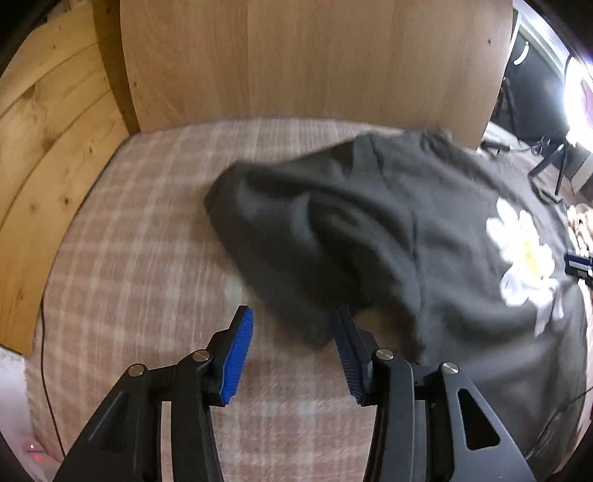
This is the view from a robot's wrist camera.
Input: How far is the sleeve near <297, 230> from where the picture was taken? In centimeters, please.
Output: 17.6 centimeters.
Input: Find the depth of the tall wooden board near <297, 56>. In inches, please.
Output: 7.6 inches.
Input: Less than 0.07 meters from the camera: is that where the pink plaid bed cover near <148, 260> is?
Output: No.
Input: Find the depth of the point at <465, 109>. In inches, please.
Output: 9.2 inches.
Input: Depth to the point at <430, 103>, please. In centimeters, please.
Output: 23.7 centimeters.
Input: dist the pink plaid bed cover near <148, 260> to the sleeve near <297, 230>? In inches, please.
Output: 4.9 inches.
